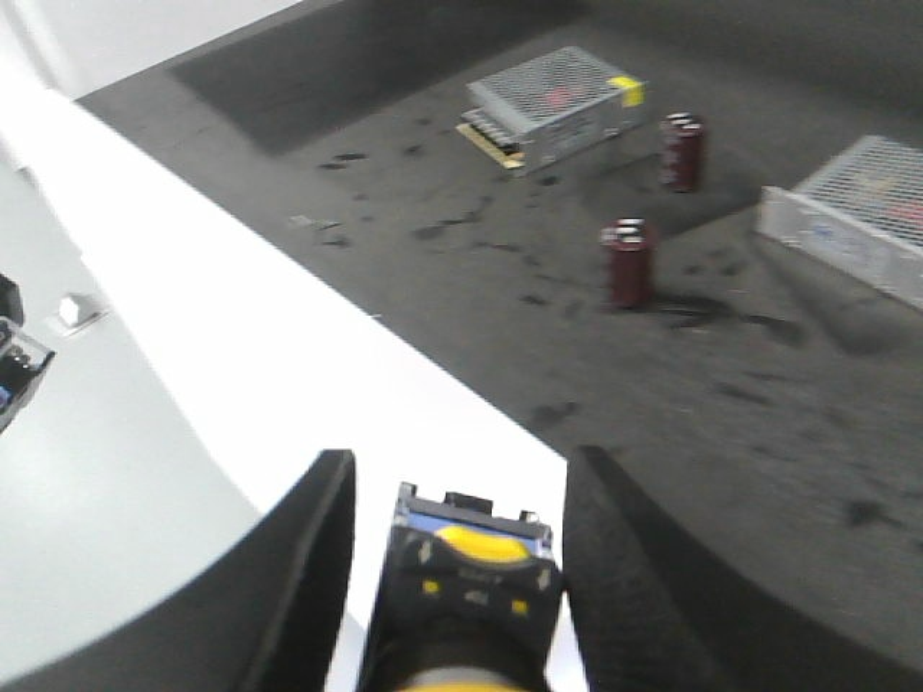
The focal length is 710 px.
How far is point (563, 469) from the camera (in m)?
0.352
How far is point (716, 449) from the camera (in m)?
0.376
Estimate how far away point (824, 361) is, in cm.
40.8
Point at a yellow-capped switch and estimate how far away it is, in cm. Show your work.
Pixel: (469, 575)
Edges: (380, 586), (555, 621)
Span in pixels = √((555 - 380)² + (621 - 586)²) = 178 px
Real span ≈ 2.6 cm
Depth = focal length × real span / span in pixels = 710 × 2.6 / 178 = 10.4 cm
